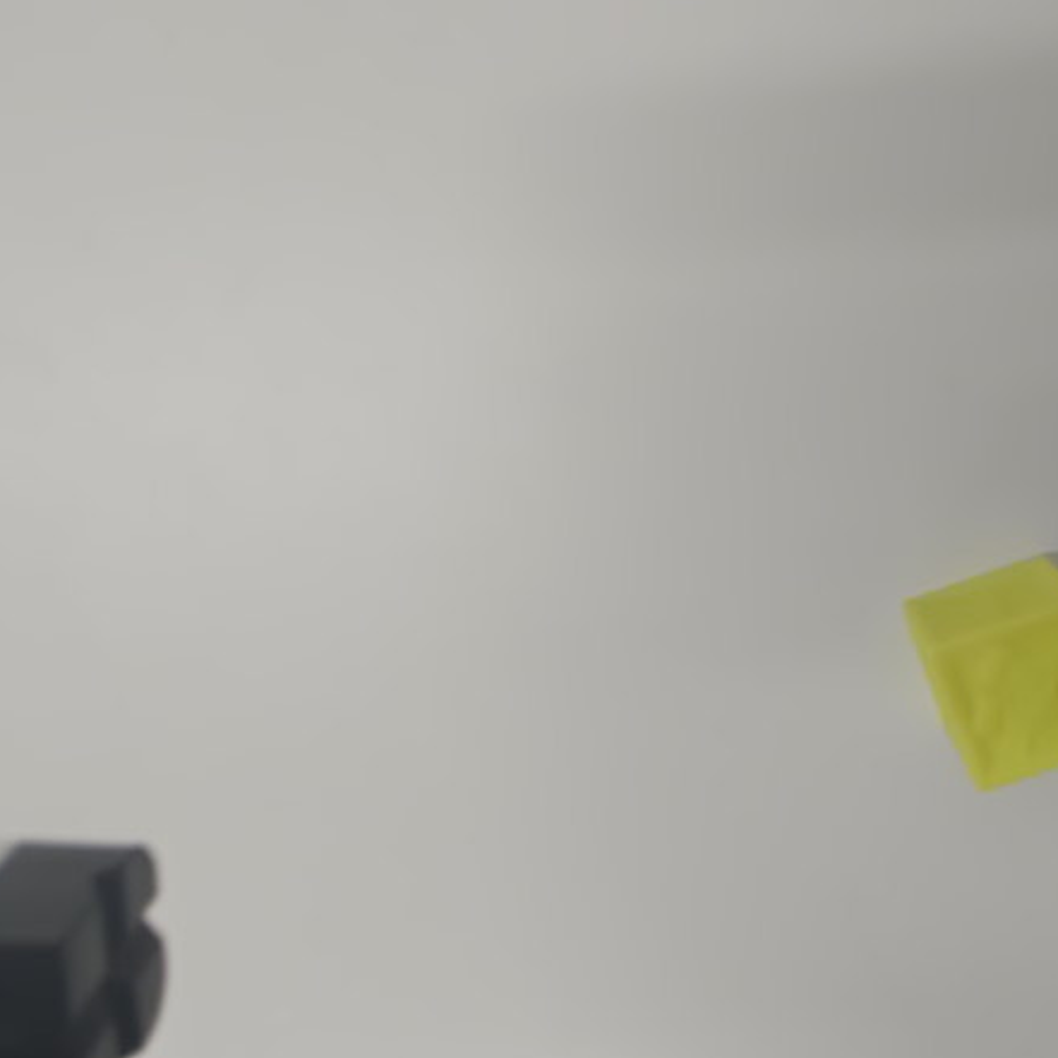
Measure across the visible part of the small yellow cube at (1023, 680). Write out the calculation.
True span ≈ 7.1 cm
Opposite edges: (987, 573), (1052, 767)
Apparent span = √((1052 − 987)² + (767 − 573)²) = 205 px
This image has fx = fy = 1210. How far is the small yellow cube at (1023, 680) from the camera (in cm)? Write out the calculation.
Depth = focal length × true span / apparent span = 1210 × 7.1 / 205 = 41.9 cm
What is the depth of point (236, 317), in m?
0.430
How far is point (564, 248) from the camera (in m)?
0.420
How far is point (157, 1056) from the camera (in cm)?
51.0
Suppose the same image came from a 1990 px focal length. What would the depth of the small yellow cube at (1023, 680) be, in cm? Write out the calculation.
Depth = focal length × true span / apparent span = 1990 × 7.1 / 205 = 68.9 cm
